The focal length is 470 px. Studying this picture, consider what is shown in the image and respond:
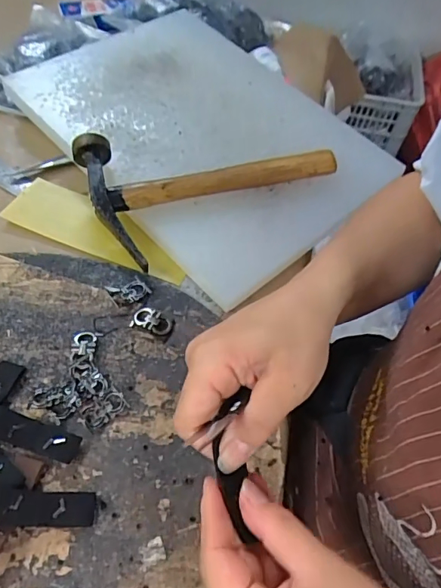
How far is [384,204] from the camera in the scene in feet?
1.221

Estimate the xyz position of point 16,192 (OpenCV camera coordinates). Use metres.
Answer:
(-0.208, -0.104, 0.489)

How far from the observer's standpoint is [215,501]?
239 millimetres

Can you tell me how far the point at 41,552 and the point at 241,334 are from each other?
0.177 meters

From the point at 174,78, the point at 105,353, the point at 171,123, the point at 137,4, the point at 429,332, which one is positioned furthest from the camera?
the point at 137,4

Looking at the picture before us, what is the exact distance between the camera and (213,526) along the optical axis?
0.227 m

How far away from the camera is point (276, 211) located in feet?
1.492

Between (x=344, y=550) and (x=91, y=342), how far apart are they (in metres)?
0.230

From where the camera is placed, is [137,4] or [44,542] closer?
[44,542]

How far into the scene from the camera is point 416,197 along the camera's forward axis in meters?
0.378

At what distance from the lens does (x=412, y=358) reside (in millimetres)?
270

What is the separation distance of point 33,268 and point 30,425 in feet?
0.467

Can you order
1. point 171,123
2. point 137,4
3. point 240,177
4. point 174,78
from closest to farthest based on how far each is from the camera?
point 240,177
point 171,123
point 174,78
point 137,4

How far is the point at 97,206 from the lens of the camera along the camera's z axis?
1.343 ft

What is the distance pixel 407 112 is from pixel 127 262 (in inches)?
54.09

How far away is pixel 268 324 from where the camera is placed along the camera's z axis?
25.6cm

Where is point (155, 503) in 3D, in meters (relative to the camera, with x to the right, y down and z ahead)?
(-0.041, 0.132, 0.298)

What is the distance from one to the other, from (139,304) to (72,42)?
442 millimetres

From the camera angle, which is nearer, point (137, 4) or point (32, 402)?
point (32, 402)

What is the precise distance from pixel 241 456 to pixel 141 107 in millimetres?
405

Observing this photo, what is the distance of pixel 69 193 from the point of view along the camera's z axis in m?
0.482

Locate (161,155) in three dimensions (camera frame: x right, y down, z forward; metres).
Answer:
(-0.059, -0.140, 0.479)

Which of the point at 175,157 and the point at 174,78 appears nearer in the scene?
the point at 175,157
